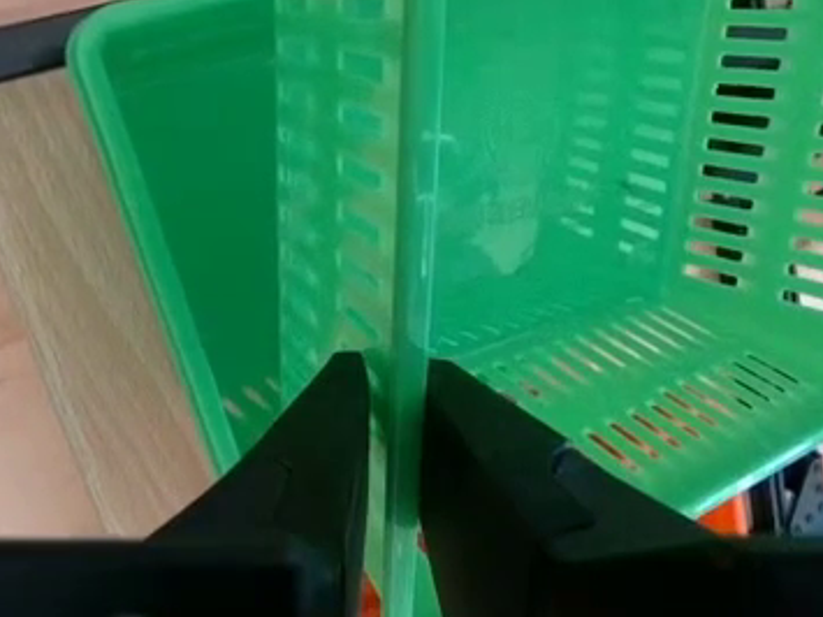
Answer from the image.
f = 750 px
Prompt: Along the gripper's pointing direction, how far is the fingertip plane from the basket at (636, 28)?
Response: 122 millimetres

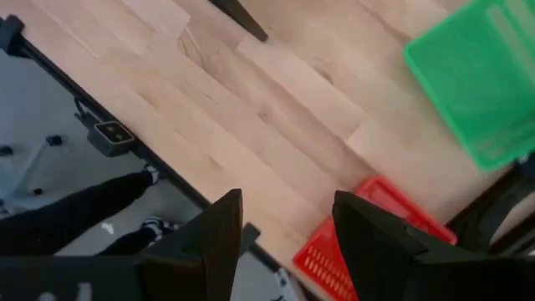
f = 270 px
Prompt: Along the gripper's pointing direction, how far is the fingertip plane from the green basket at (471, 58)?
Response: 229 millimetres

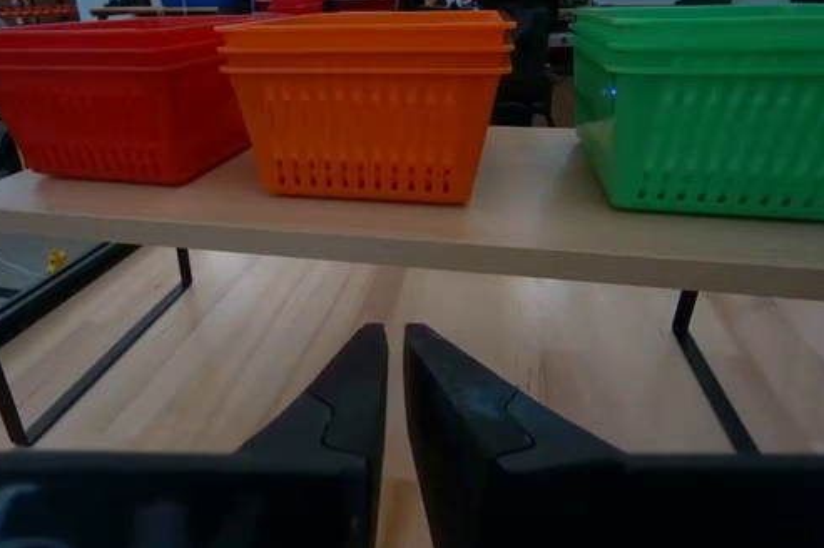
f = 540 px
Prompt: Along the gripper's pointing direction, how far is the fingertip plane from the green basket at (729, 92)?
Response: 102 millimetres

